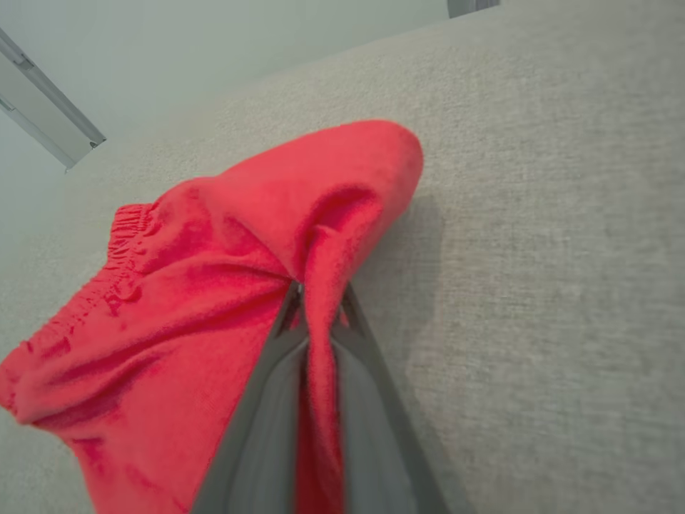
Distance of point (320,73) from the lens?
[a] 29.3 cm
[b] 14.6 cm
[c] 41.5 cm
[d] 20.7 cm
a
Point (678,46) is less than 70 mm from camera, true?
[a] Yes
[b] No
b
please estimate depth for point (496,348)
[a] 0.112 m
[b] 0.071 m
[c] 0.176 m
a
